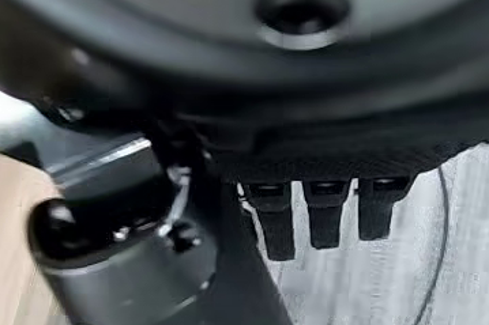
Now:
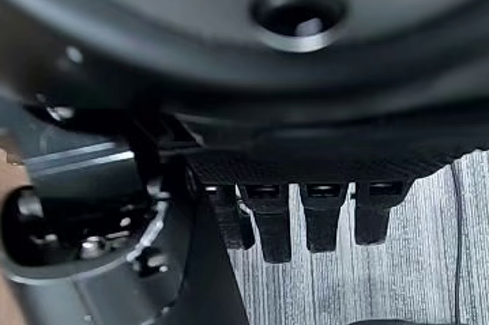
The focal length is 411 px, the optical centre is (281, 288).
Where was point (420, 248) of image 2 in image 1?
[387, 308]
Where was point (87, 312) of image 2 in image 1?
moved
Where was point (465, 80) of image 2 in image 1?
on the gripper
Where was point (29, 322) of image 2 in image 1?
on the gripper
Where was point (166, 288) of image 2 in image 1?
on the gripper
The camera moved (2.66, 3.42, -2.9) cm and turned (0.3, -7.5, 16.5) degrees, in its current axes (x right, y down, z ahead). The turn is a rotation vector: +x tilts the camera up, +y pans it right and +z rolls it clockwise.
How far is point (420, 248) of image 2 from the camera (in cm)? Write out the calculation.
Match in image 1: (387, 308)
Lens distortion: small
Without the rotation = (387, 308) rotated by (-0.3, 7.5, -16.5) degrees = (448, 271)
Shift in x = 448 - 420 = 28 px
Pixels from centre = 448 - 281 = 167 px
Depth = (focal length * move right - pixels from centre * move ahead) / shift = (411 * 2.66 - 167 * (-2.9)) / 28 = (1093.26 - (-484.3)) / 28 = 1577.56 / 28 = 56.3 cm
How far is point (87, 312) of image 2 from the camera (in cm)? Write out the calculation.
Match in image 1: it moved, so can't triangulate
Depth by eye ~ 6.3 cm
